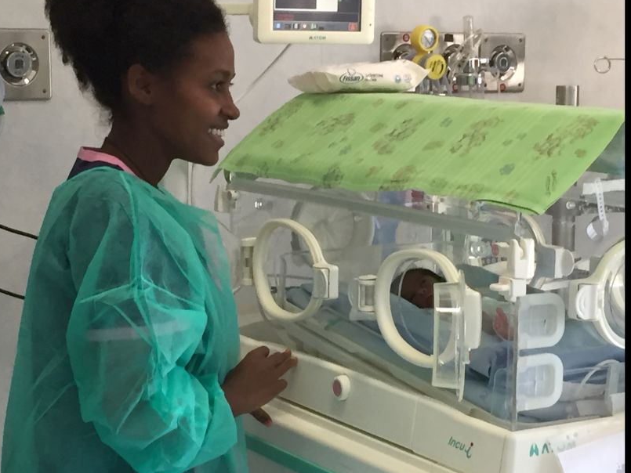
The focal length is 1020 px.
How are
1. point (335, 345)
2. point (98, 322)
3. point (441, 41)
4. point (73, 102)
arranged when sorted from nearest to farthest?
1. point (98, 322)
2. point (335, 345)
3. point (73, 102)
4. point (441, 41)

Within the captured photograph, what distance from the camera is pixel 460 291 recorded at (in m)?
1.28

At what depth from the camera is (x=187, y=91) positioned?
4.62 ft

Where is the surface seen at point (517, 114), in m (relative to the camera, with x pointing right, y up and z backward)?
(0.27, 0.16, -1.36)

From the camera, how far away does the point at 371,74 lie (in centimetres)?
167

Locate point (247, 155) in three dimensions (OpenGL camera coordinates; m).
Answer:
(-0.11, 0.13, -1.68)

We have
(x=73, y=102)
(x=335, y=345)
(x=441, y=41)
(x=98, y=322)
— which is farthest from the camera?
(x=441, y=41)

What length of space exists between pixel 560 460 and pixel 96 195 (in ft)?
2.18

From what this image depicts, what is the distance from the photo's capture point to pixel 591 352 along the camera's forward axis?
1337mm

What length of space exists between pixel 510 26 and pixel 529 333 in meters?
1.44

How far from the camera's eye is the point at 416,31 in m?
2.28

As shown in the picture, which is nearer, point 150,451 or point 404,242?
point 150,451

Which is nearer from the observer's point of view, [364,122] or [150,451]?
[150,451]

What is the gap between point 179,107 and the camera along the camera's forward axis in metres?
1.41

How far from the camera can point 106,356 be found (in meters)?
1.24

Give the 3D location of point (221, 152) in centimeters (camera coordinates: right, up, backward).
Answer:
(-20, 18, -216)

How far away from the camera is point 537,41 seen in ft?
8.51

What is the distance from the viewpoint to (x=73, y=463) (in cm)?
135

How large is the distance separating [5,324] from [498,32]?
1.37 metres

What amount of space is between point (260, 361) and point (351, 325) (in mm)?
149

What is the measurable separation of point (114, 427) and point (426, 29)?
1.35 m

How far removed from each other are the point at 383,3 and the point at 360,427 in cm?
122
